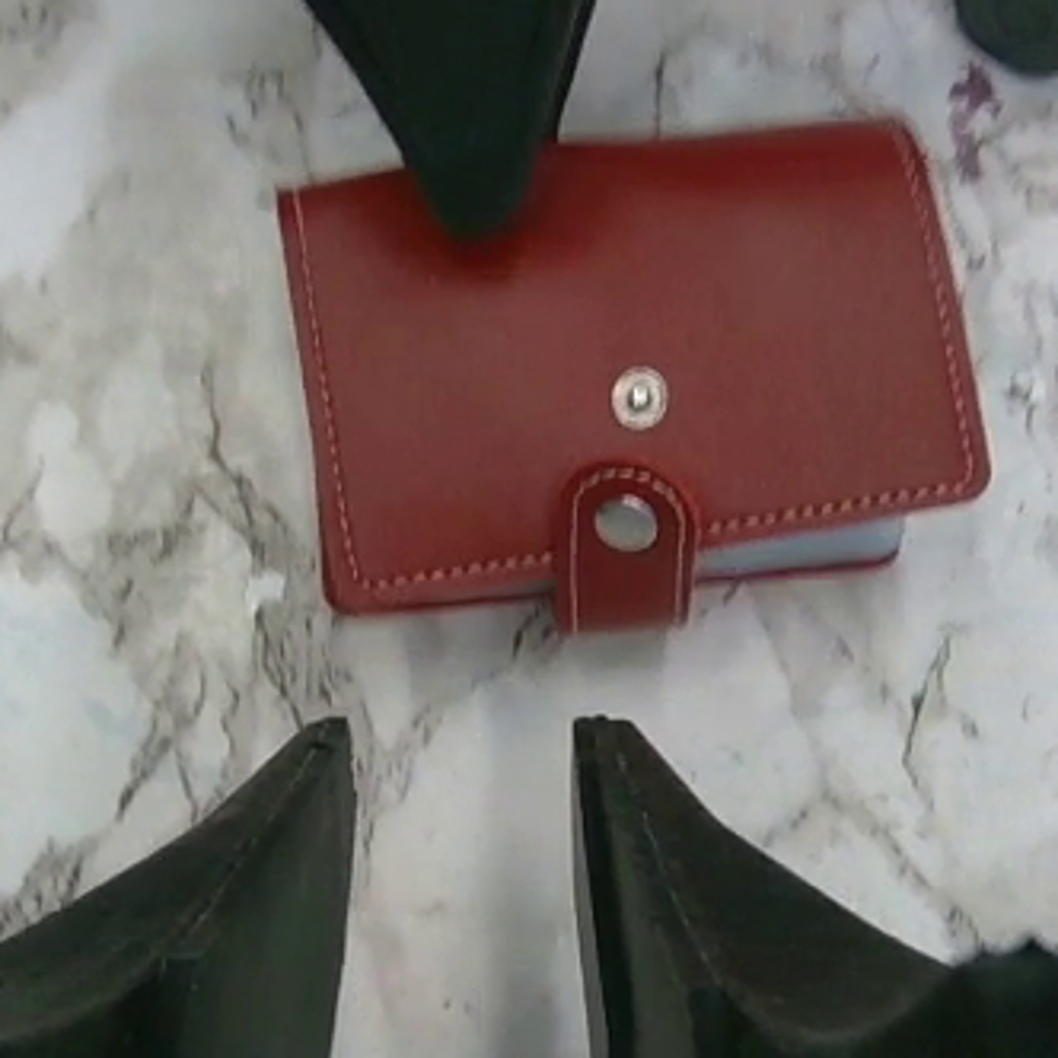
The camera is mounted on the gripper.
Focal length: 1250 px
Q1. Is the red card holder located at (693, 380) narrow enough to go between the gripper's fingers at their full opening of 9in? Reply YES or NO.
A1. YES

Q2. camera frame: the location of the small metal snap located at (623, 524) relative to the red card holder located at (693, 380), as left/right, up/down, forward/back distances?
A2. 0.5in left / 0.9in down / 0.3in back

